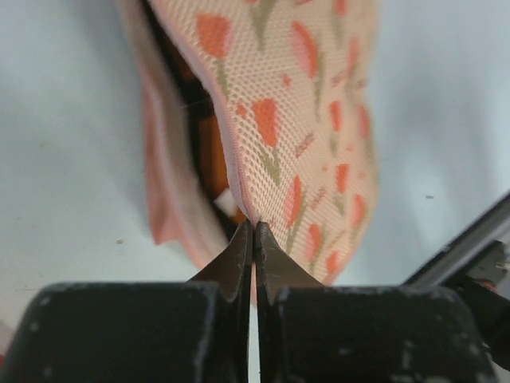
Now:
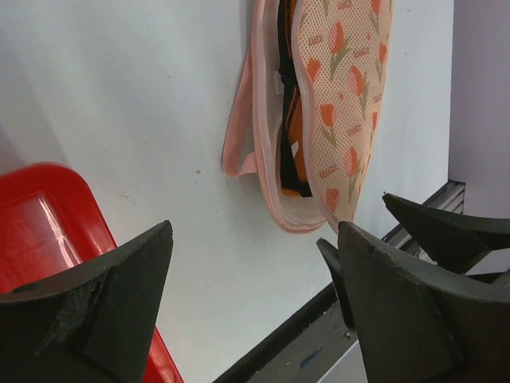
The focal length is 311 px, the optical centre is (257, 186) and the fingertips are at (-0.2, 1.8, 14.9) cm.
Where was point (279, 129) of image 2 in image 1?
[196, 174]
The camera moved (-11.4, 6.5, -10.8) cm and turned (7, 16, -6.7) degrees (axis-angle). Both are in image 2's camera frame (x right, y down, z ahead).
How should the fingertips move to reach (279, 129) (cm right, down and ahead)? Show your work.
In image 1: (196, 174)
Lens distortion: small
With the camera's turn undone = (196, 174) rotated by (-7, -16, 6.7) degrees = (98, 200)
Parallax in x = 98 - 279 = -181 px
Pixels from centre = 98 - 257 = -159 px
Depth = (focal length * move right - pixels from centre * move ahead) / parallax = (311 * (-11.4) - (-159) * (-10.8)) / (-181) = (-3545.4 - 1717.2) / (-181) = -5262.6 / (-181) = 29.1 cm
Right of the camera = (x - centre x) * depth / focal length = (279 - 257) * 29.1 / 311 = 2.1 cm
Down from the camera = (y - centre y) * depth / focal length = (129 - 186) * 29.1 / 311 = -5.3 cm
From the fingertips = (right, down, depth) - fingertips = (2.1, -5.3, 29.1) - (-0.2, 1.8, 14.9) = (2.3, -7.1, 14.2) cm
Between the fingers? no
